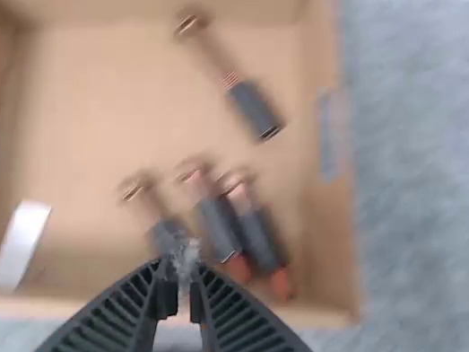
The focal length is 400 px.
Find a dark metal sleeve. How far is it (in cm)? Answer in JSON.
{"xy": [248, 100], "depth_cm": 22.5}
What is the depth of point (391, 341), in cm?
21.8
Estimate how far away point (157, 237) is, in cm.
21.4
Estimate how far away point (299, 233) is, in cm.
22.6
